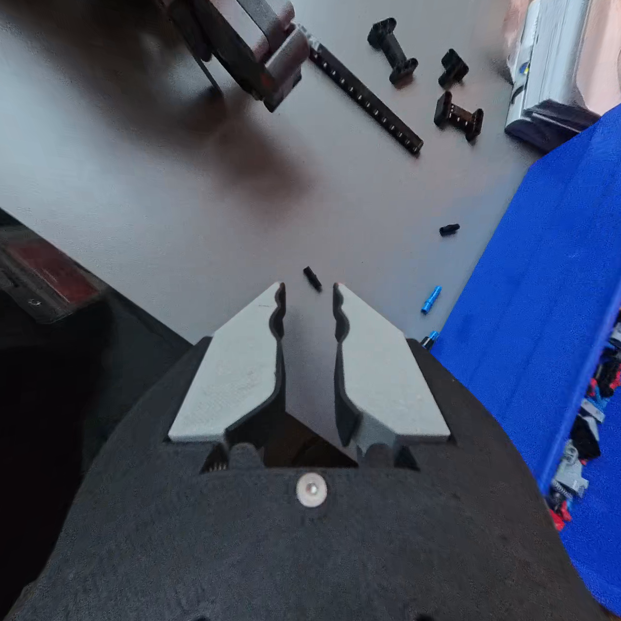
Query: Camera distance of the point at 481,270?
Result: The camera is 7.9 in from the point at 481,270.
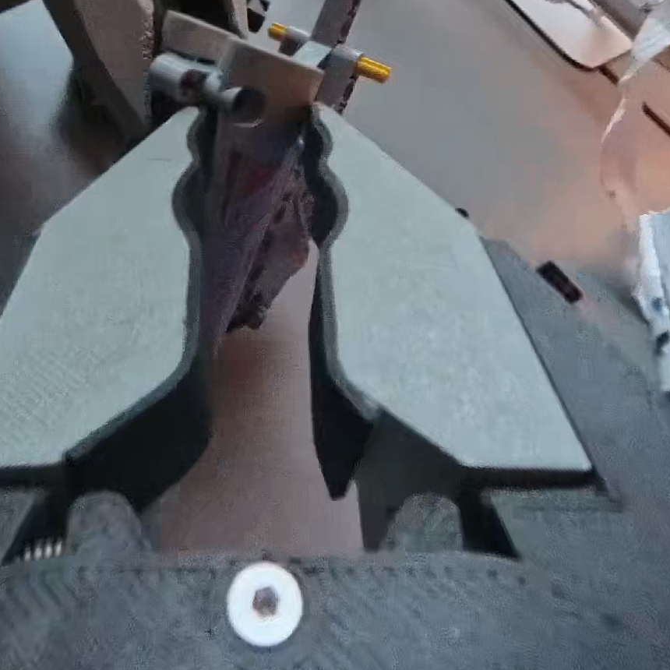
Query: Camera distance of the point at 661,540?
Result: The camera is 2.7 in from the point at 661,540.
